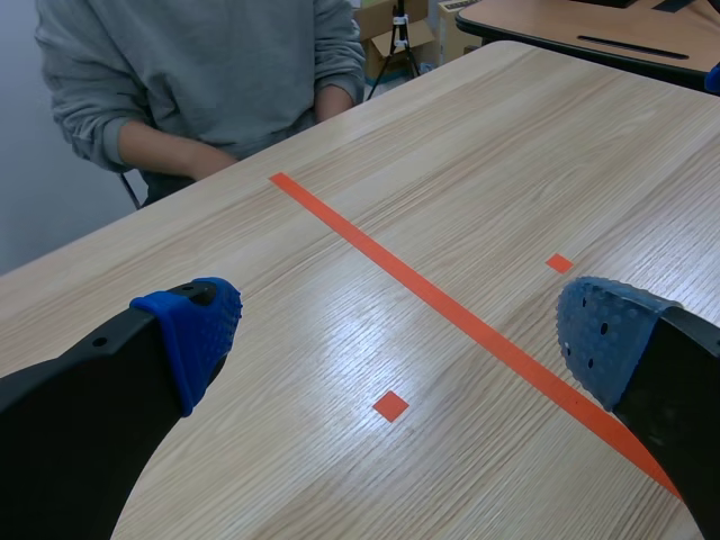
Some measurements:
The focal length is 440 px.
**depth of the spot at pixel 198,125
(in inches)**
26.5 inches

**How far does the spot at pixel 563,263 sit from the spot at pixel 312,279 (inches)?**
9.0 inches

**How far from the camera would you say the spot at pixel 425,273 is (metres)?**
0.403 metres

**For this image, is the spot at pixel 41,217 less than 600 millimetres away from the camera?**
nope

